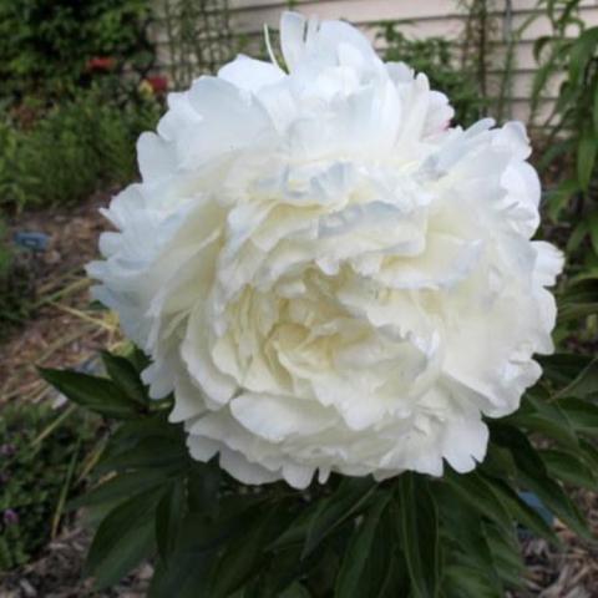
Guess how far the green leaf at pixel 538,476 is from the lens.

59.6 centimeters

Determine the physical width of the white peony flower at pixel 332,264.

16.7 centimeters

